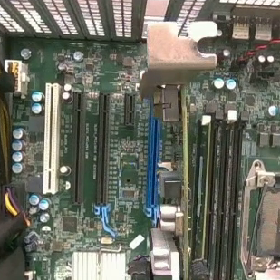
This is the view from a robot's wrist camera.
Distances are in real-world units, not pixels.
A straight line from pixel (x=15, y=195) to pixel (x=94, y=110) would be 9.0 centimeters long.
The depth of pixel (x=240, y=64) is 28.4 centimeters.
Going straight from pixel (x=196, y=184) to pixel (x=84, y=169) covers 9.3 centimeters.
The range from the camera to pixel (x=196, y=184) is 29.3 centimeters.
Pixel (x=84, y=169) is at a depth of 29.1 centimeters.
